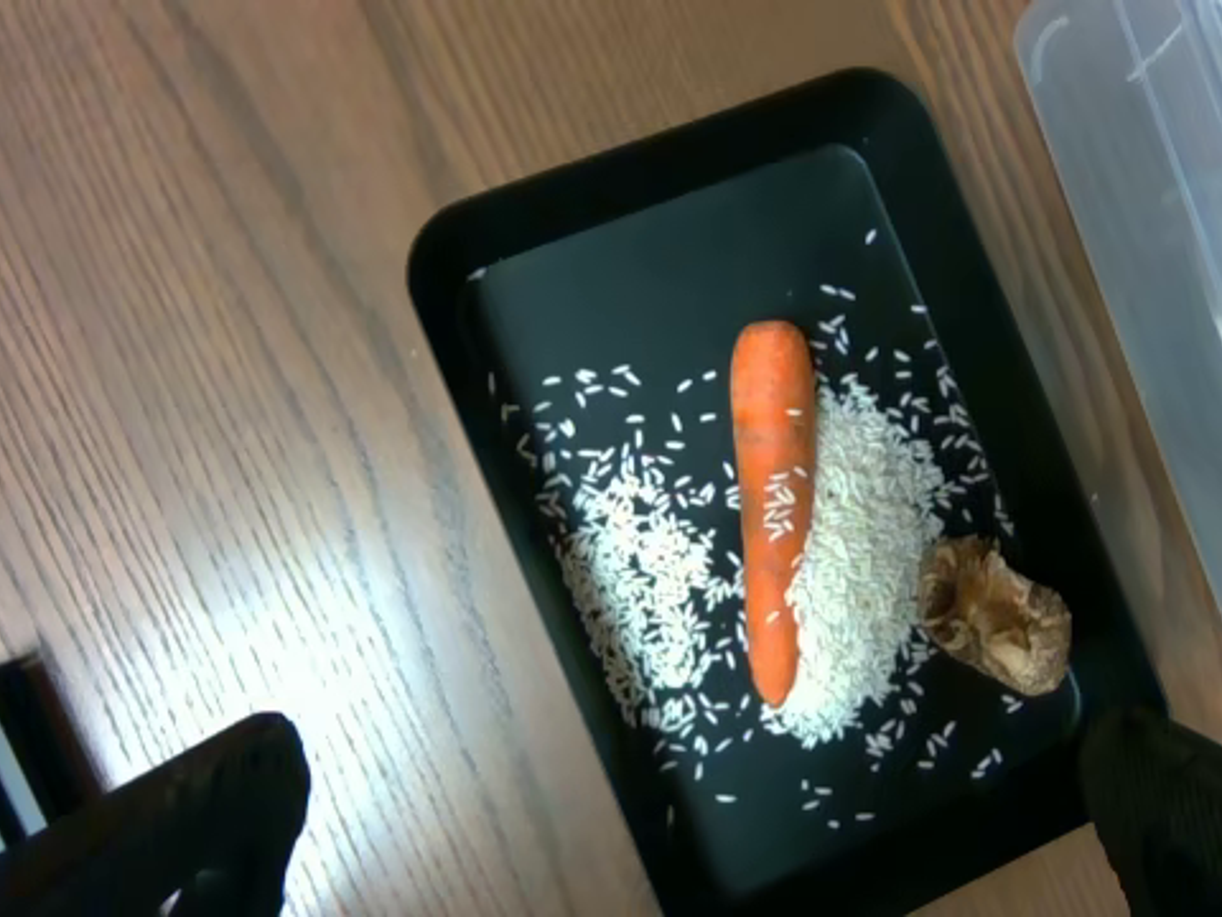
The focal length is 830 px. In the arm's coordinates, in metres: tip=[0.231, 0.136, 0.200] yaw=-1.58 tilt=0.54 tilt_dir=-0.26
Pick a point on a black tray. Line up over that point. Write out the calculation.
Black tray: pixel (599, 268)
Spot straight below the gripper: (608, 587)
Error right in the image ≈ -0.005 m
Error up in the image ≈ 0.117 m
Image right, in the arm's axes = (cos(yaw), sin(yaw)) = (cos(-1.58), sin(-1.58)) = (-0.009, -1.000)
Image up, in the arm's axes = (-sin(yaw), cos(yaw)) = (1.000, -0.009)
Move = error right × image right + error up × image up = -0.005 × (-0.009, -1.000) + 0.117 × (1.000, -0.009) = (0.117, 0.004) m
Target = tip + move = (0.231, 0.136) + (0.117, 0.004) = (0.348, 0.140) m
Length of the move = √(0.117² + 0.004²) = 0.117 m
Lined up already (within 0.02 m)? 0.117 ≥ 0.02, so no
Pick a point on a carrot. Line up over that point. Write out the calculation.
Carrot: pixel (775, 380)
Spot straight below the gripper: (608, 587)
Error right in the image ≈ 0.055 m
Error up in the image ≈ 0.074 m
Image right, in the arm's axes = (cos(yaw), sin(yaw)) = (cos(-1.58), sin(-1.58)) = (-0.009, -1.000)
Image up, in the arm's axes = (-sin(yaw), cos(yaw)) = (1.000, -0.009)
Move = error right × image right + error up × image up = 0.055 × (-0.009, -1.000) + 0.074 × (1.000, -0.009) = (0.074, -0.056) m
Target = tip + move = (0.231, 0.136) + (0.074, -0.056) = (0.305, 0.080) m
Length of the move = √(0.074² + (-0.056)²) = 0.093 m
Lined up already (within 0.02 m)? 0.093 ≥ 0.02, so no
